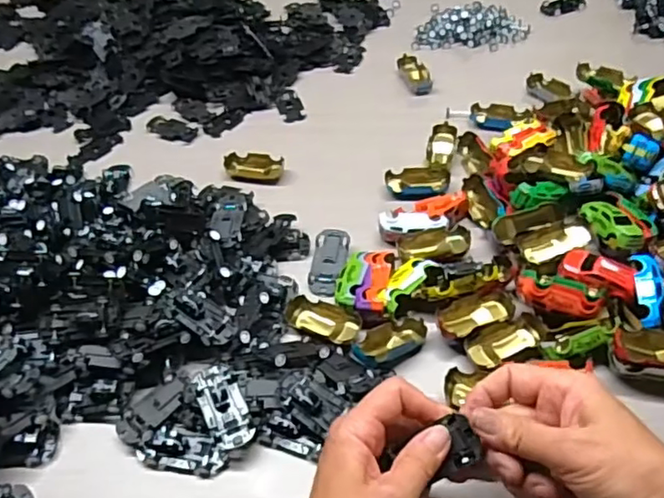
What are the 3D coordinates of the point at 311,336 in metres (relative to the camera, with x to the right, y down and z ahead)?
(-0.016, 0.070, 0.487)

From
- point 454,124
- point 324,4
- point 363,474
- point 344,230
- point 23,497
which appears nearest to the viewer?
point 363,474

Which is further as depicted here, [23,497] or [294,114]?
[294,114]

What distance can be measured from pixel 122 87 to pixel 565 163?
52.6 cm

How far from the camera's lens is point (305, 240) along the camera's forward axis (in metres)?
0.57

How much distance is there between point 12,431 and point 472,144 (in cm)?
49.4

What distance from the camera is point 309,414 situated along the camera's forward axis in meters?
0.43

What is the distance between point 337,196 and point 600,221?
0.807ft

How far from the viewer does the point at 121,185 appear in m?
0.64

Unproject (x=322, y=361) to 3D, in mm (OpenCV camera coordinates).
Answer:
(-7, 86, 464)

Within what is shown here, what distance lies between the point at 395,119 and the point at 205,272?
311 millimetres

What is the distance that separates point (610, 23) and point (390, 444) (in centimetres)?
69.8

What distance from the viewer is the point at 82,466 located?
43.6cm

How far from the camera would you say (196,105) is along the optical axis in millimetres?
728

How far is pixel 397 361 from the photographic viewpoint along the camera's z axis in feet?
1.54

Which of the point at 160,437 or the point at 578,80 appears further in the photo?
the point at 578,80

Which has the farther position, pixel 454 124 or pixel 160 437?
pixel 454 124

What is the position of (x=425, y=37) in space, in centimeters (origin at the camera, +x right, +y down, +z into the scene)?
(12.4, -28.3, 80.7)

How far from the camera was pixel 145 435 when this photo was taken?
0.44 m

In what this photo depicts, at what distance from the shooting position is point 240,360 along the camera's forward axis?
46.6cm

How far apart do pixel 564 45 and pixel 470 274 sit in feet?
1.50

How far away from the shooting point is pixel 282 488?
42.2 cm

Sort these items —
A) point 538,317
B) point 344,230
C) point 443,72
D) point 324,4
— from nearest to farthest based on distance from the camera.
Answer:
point 538,317 < point 344,230 < point 443,72 < point 324,4
